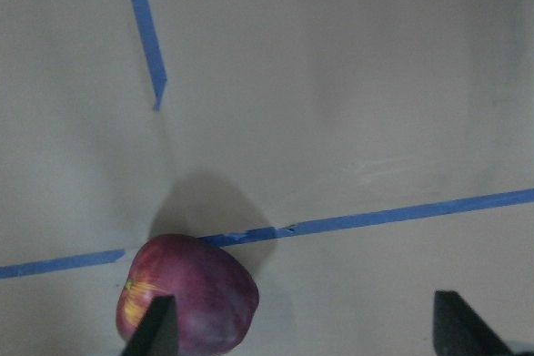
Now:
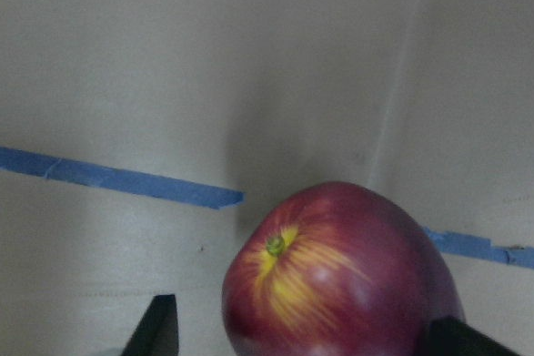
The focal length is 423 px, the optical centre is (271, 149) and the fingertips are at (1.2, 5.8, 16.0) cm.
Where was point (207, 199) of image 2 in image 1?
[107, 259]
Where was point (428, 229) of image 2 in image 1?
[234, 233]
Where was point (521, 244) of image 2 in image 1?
[295, 222]
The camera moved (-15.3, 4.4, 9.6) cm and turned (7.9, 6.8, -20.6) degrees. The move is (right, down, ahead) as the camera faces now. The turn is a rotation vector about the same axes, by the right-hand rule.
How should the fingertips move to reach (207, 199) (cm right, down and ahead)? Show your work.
Same point in image 1: (107, 259)
Lens distortion: small
With the camera's turn undone = (107, 259) rotated by (-7.9, -6.8, 20.6) degrees = (-3, 249)
Parallax in x = -3 − 207 = -210 px
Pixels from centre = -3 − 271 = -274 px
Depth = (focal length × move right − pixels from centre × move ahead) ÷ parallax = (423 × (-15.3) − (-274) × 9.6) ÷ (-210) = (-6471.9 − (-2630.4)) ÷ (-210) = -3841.5 ÷ (-210) = 18.3 cm
Right of the camera = (x − centre x) × depth ÷ focal length = (207 − 271) × 18.3 ÷ 423 = -2.8 cm
Down from the camera = (y − centre y) × depth ÷ focal length = (199 − 149) × 18.3 ÷ 423 = 2.2 cm
Offset = (right, down, depth) − fingertips = (-2.8, 2.2, 18.3) − (1.2, 5.8, 16.0) = (-4.0, -3.6, 2.3) cm
If I closed now, would that point be between the fingertips? no
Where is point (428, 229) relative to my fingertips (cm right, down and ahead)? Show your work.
Same point in image 1: (234, 233)
Lens distortion: small
With the camera's turn undone = (234, 233) rotated by (-7.9, -6.8, 20.6) degrees = (142, 268)
Parallax in x = 142 − 428 = -286 px
Pixels from centre = 142 − 271 = -129 px
Depth = (focal length × move right − pixels from centre × move ahead) ÷ parallax = (423 × (-15.3) − (-129) × 9.6) ÷ (-286) = (-6471.9 − (-1238.4)) ÷ (-286) = -5233.5 ÷ (-286) = 18.3 cm
Right of the camera = (x − centre x) × depth ÷ focal length = (428 − 271) × 18.3 ÷ 423 = 6.8 cm
Down from the camera = (y − centre y) × depth ÷ focal length = (229 − 149) × 18.3 ÷ 423 = 3.5 cm
Offset = (right, down, depth) − fingertips = (6.8, 3.5, 18.3) − (1.2, 5.8, 16.0) = (5.6, -2.3, 2.3) cm
If I closed now, would that point be between the fingertips? no
